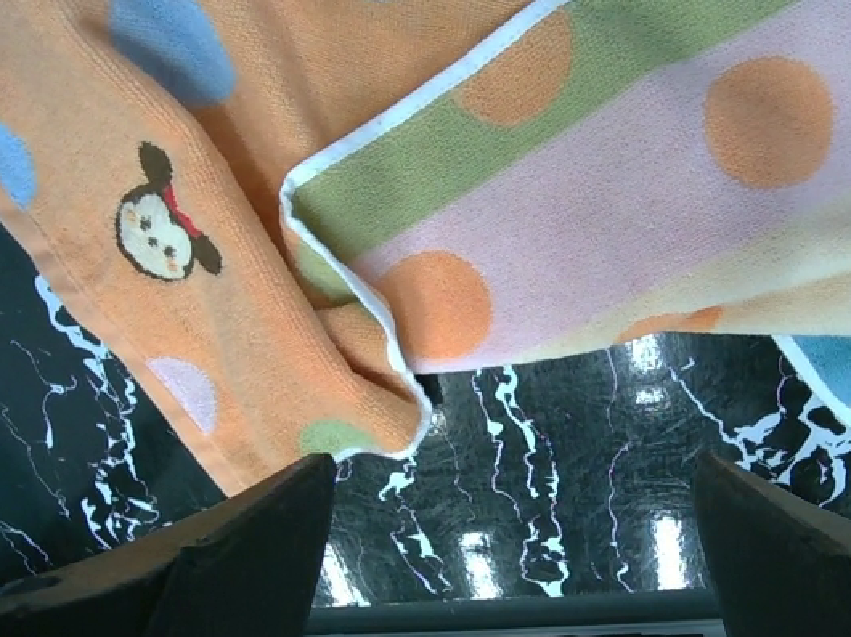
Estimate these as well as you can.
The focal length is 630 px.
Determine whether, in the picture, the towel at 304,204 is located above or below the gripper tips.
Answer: In the picture, the towel at 304,204 is above the gripper tips.
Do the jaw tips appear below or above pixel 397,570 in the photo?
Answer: The jaw tips appear above pixel 397,570 in the photo.
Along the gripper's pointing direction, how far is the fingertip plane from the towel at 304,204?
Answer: About 11.4 centimeters along the axis.
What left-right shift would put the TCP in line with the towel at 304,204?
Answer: Something like 7.5 centimeters left.
